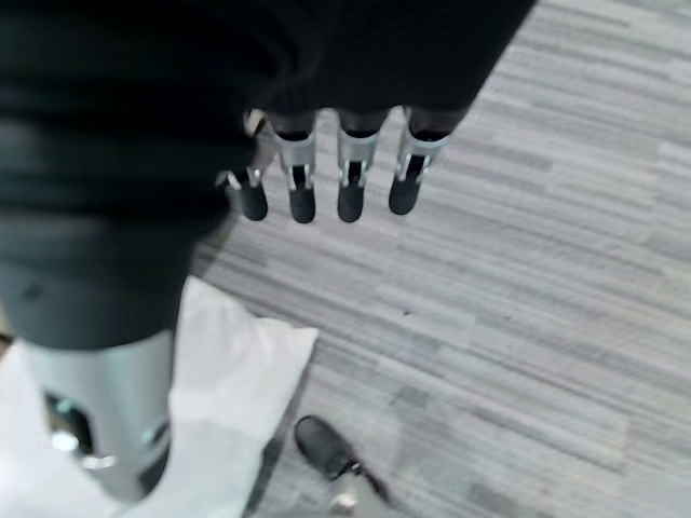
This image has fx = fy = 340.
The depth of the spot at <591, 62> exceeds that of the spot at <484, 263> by 18 centimeters.
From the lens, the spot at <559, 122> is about 77 centimeters away.
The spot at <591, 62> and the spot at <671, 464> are 88 centimeters apart.
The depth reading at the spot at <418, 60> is 7 centimeters.
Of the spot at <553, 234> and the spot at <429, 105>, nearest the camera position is the spot at <429, 105>.
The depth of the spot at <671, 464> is 51 centimeters.
